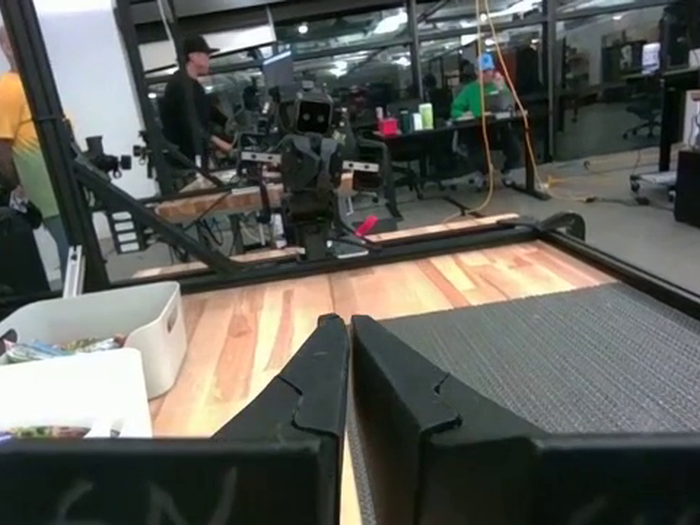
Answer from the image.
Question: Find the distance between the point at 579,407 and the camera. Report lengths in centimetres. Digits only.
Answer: 38.6

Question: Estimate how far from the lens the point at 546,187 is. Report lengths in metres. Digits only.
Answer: 4.875

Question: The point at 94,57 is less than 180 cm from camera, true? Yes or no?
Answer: no

